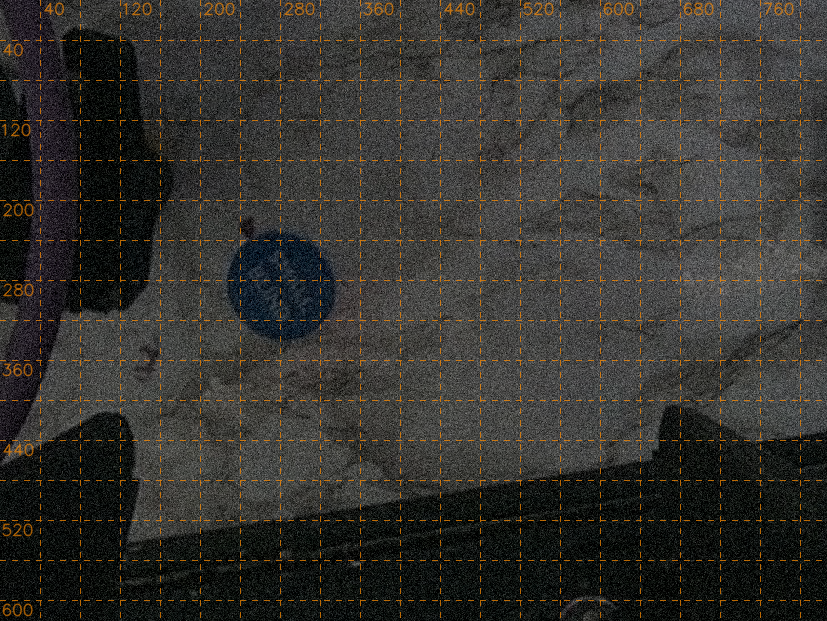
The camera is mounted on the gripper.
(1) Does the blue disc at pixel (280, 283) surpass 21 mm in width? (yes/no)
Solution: Yes.
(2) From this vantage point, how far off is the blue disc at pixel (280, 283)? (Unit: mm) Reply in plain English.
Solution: The distance between the lens and the blue disc at pixel (280, 283) is 397 mm.
